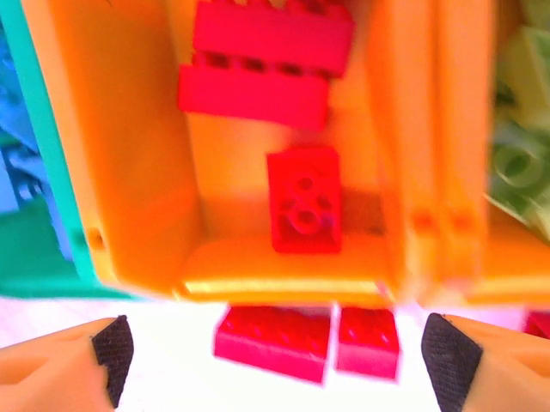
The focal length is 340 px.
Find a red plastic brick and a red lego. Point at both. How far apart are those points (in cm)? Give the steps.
Red plastic brick: at (304, 175), depth ≈ 15.5 cm
Red lego: at (369, 351), depth ≈ 16.7 cm
Offset in the image plane ≈ 9.3 cm
Depth offset = 16.7 − 15.5 = 1.2 cm
Straight-line distance = √(offset in the image plane² + depth offset²) = √(9.3² + 1.2²) = 9.4 cm
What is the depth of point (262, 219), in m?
0.189
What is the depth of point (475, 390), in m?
0.071
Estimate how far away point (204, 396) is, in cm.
24.4
